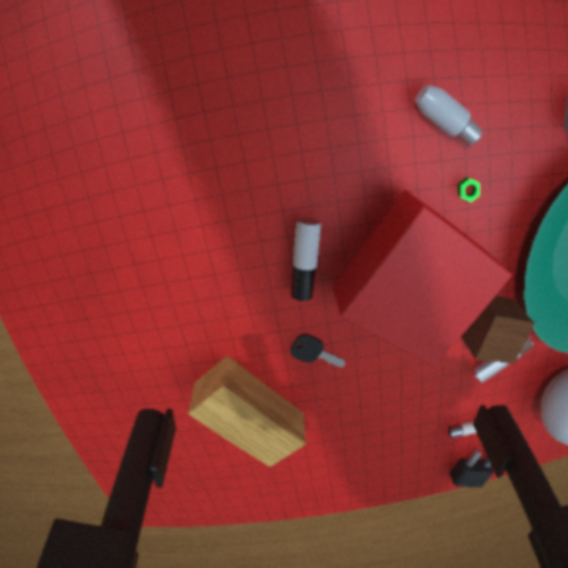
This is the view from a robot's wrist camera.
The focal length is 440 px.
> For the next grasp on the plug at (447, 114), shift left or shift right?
Right
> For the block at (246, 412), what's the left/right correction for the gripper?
Left: 3.9 centimeters
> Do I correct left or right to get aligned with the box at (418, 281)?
Right
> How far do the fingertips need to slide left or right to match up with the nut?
Right: 10.5 centimeters
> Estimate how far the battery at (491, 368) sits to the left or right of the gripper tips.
Right: 14.4 centimeters
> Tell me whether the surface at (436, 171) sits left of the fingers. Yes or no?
No
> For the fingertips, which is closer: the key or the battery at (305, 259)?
The battery
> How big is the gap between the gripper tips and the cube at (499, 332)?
17.4 centimeters
